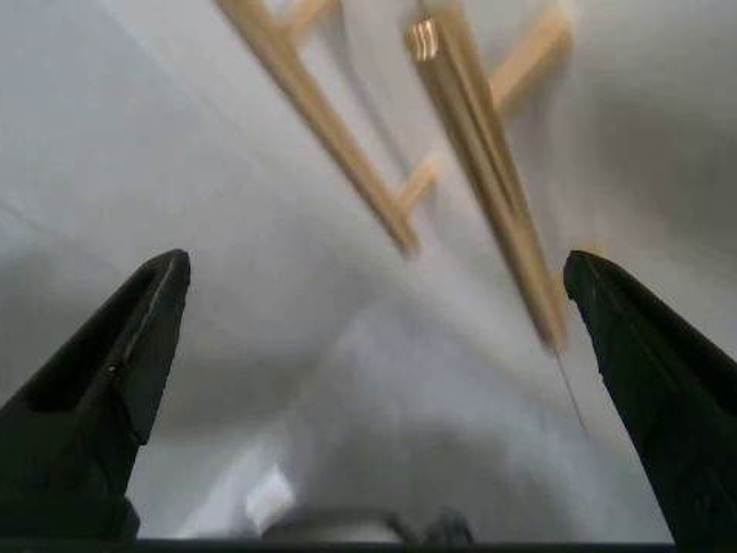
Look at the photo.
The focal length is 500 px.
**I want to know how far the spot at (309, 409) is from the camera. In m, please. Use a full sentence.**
The spot at (309, 409) sits 0.859m from the camera.

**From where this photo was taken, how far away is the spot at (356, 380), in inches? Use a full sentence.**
From the lens, the spot at (356, 380) is about 33.2in away.

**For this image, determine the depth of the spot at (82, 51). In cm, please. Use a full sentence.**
In this image, the depth of the spot at (82, 51) is roughly 44.1cm.

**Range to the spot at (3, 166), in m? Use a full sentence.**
The distance from the camera to the spot at (3, 166) is 0.448m.

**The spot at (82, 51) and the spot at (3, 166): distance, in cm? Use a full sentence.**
The 3D distance between the spot at (82, 51) and the spot at (3, 166) comes to 13.1cm.

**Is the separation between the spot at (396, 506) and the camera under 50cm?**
No

